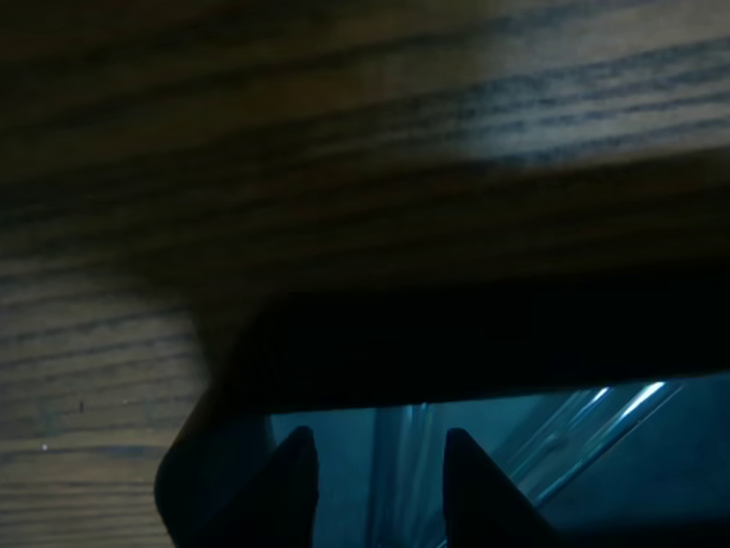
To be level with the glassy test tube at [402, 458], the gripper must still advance 32mm.
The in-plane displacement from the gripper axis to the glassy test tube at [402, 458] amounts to 6mm right and 34mm down.
